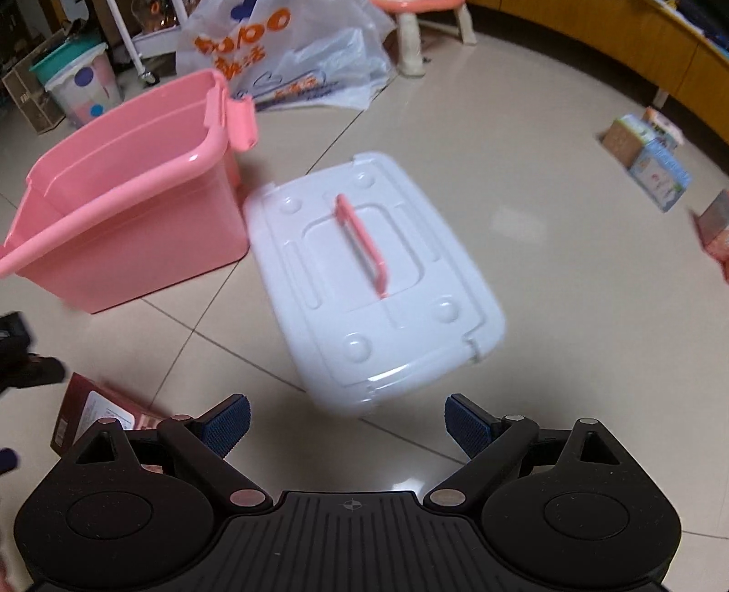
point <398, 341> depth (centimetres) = 28.9
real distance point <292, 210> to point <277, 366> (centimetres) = 16.9
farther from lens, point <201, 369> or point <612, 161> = point <612, 161>
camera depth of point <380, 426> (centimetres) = 27.5
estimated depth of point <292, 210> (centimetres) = 35.4
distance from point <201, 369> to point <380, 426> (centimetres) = 17.5
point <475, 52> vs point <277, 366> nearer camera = point <277, 366>
